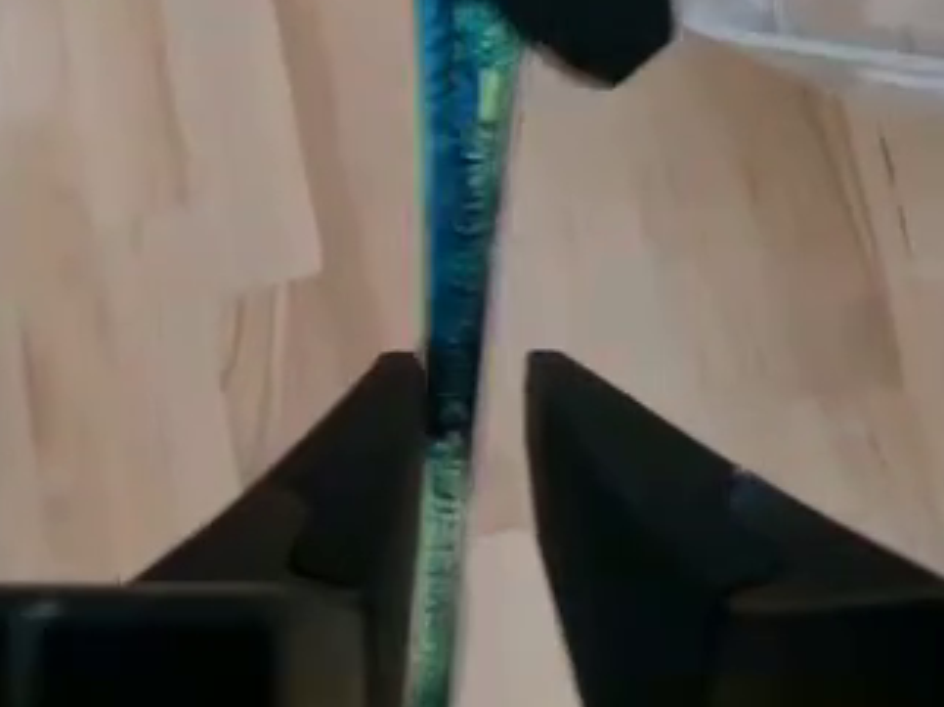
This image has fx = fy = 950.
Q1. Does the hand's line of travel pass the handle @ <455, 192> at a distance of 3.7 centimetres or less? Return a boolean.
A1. True

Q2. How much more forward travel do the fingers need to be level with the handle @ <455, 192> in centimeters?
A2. 0.7

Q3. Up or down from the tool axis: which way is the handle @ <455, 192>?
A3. up

